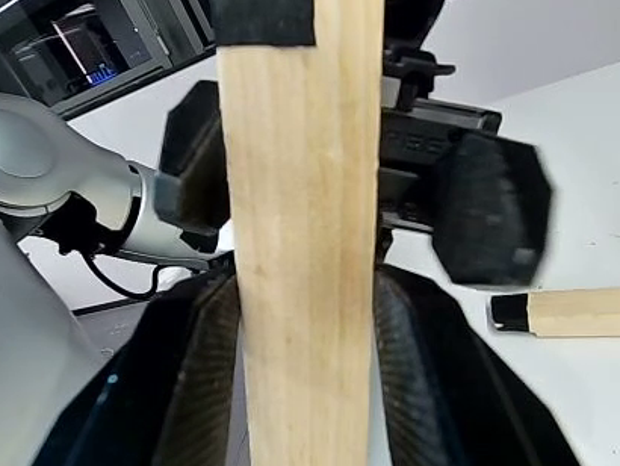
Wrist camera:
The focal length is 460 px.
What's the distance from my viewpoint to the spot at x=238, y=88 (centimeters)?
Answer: 8.7
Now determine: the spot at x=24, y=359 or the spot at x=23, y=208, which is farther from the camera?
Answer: spot at x=23, y=208
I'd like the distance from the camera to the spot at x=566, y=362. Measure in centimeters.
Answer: 32.3
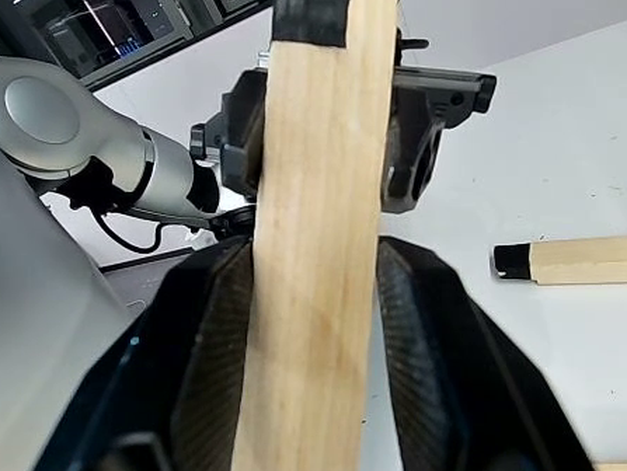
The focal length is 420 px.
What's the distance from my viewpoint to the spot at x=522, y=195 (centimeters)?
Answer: 43.2
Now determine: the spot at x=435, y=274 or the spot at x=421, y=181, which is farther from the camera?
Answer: spot at x=421, y=181
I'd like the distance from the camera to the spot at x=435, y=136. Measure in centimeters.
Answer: 12.2
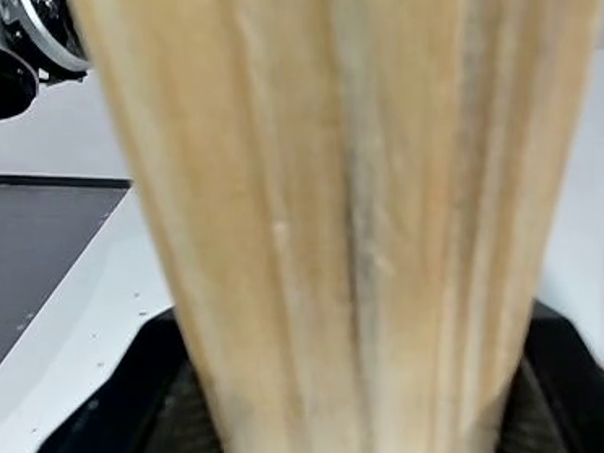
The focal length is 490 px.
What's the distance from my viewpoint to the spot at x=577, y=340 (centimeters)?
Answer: 6.5
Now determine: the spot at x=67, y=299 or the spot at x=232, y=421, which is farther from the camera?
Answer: spot at x=67, y=299
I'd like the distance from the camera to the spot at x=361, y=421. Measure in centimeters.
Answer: 6.4
